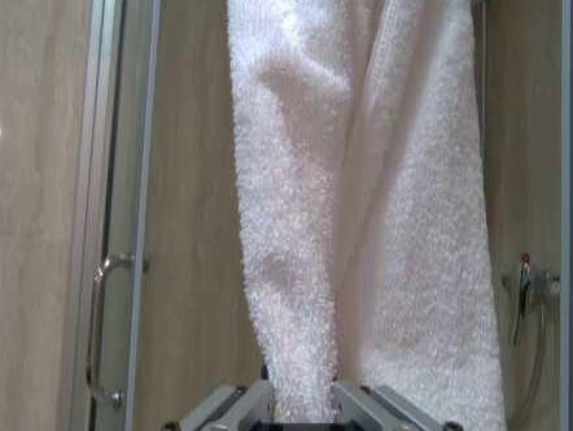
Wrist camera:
1. I want to know how far pixel (x=539, y=13) is from the camera. Reply in plain English.
The camera is 958 mm from pixel (x=539, y=13).
2. I want to know how far pixel (x=99, y=364) is from the camera. Reply in plain English.
The camera is 557 mm from pixel (x=99, y=364).
3. I want to know how far pixel (x=90, y=191) is from the camera. Reply in plain English.
The camera is 911 mm from pixel (x=90, y=191).
